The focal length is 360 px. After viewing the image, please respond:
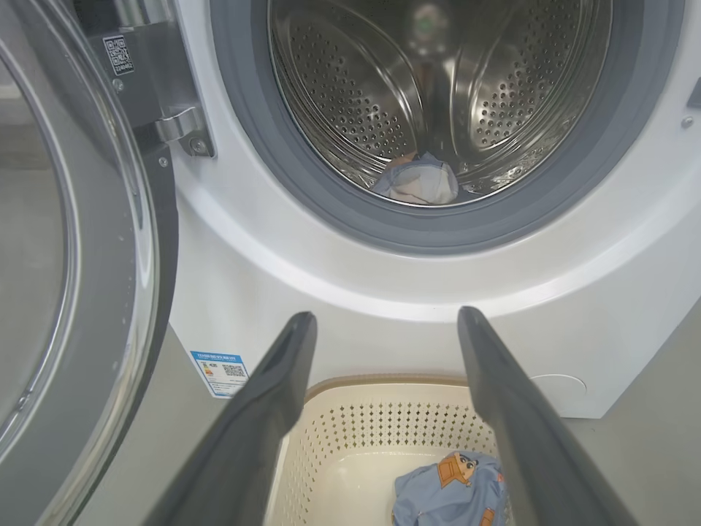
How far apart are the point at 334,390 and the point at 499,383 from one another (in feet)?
1.277

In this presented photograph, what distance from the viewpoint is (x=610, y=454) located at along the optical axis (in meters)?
0.452

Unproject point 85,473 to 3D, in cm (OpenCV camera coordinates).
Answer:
(-13.1, 10.4, 19.1)

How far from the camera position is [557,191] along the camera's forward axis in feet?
0.975

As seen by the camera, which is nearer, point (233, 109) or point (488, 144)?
point (233, 109)

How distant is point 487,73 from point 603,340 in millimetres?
418

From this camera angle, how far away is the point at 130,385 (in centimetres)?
20.3

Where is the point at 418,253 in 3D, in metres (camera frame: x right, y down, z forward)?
(0.069, -0.009, 0.366)

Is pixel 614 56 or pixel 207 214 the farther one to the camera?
pixel 207 214

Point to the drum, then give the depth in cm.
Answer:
(442, 96), 55.6 cm

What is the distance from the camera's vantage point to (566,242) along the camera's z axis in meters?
0.326

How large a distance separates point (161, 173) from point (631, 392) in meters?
0.677

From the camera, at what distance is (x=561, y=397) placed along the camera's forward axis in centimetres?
46.6

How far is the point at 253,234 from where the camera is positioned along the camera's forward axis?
1.228 ft

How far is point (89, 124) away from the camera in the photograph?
6.30 inches

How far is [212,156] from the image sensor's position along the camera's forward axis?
0.328 m

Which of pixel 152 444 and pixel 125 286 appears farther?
pixel 152 444

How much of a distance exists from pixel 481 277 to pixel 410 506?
10.04 inches
